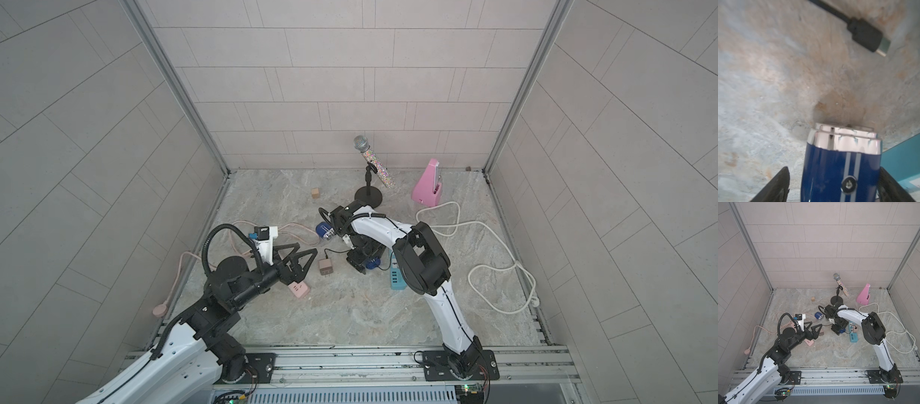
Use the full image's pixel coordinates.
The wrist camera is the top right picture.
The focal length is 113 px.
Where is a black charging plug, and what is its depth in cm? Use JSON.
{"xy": [866, 35], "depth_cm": 5.6}
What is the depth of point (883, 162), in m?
0.125
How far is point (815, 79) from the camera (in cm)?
7.4
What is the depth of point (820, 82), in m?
0.075
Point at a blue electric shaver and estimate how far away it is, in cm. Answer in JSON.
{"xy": [841, 157], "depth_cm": 6.9}
